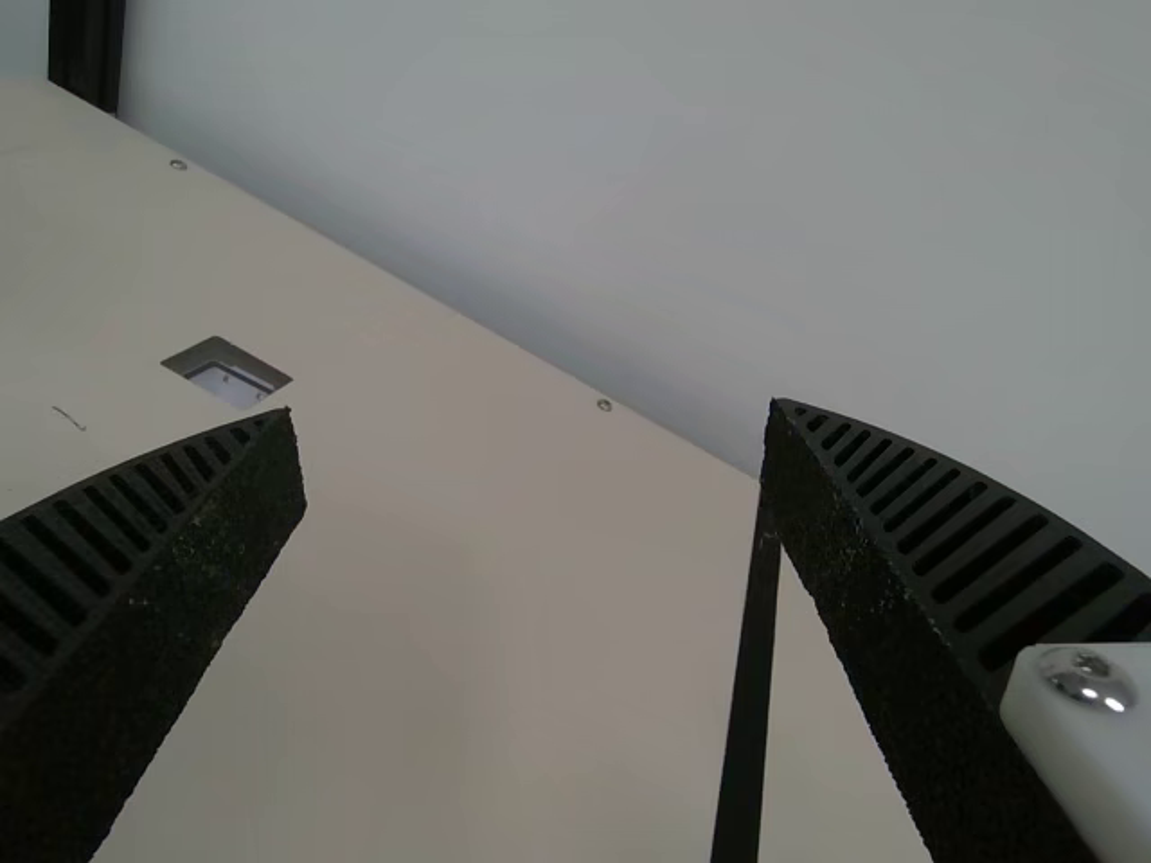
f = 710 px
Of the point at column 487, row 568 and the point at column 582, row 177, the point at column 582, row 177 is higher.
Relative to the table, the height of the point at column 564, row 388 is 0.0 centimeters.
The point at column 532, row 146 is 14.7 centimeters above the table.
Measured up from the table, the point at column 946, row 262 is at 22.5 centimeters.
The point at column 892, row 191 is 25.1 centimeters above the table.
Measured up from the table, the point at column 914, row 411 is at 10.7 centimeters.
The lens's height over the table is 30.7 centimeters.
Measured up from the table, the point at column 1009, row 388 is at 16.4 centimeters.
